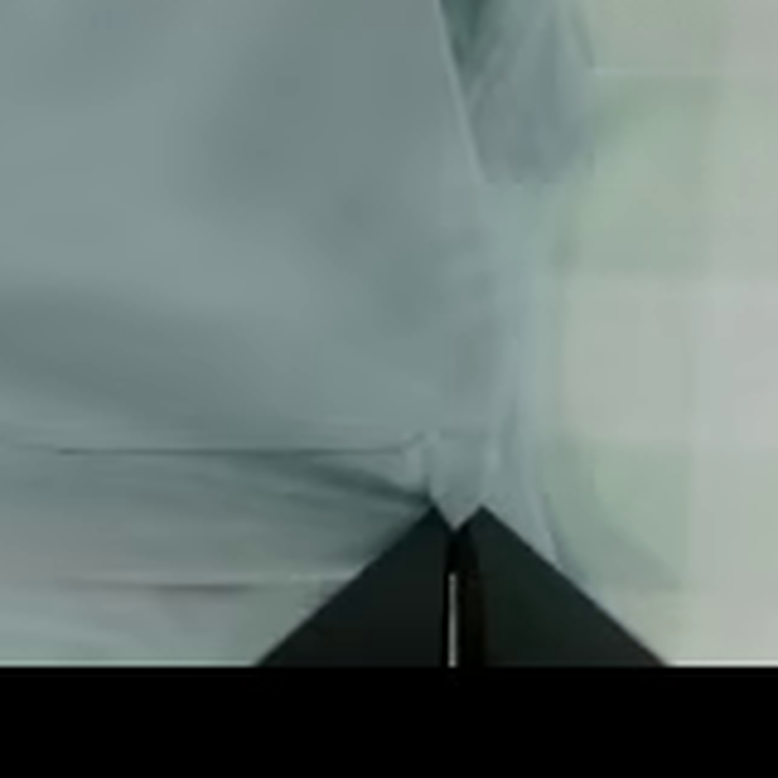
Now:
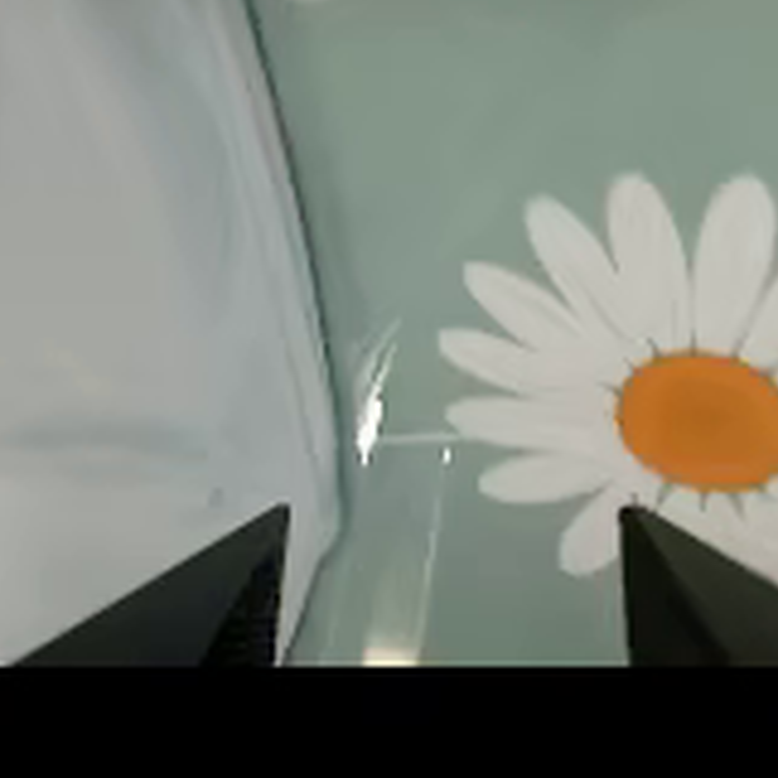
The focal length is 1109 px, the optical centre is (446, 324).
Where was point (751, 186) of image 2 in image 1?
out of view
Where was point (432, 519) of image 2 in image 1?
out of view
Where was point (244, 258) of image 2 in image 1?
out of view
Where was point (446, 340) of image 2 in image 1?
out of view
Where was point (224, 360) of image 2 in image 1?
out of view
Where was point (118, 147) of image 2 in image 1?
out of view
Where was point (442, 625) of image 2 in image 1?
out of view
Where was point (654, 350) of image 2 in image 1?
out of view
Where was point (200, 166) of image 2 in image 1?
out of view
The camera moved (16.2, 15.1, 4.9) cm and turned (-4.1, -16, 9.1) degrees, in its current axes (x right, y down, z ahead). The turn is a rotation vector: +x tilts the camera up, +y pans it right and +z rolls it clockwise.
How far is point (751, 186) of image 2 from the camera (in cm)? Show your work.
Same point in image 1: out of view, so can't triangulate
Depth ≈ 20.7 cm
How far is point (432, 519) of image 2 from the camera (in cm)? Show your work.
Same point in image 1: out of view, so can't triangulate
Depth ≈ 28.3 cm
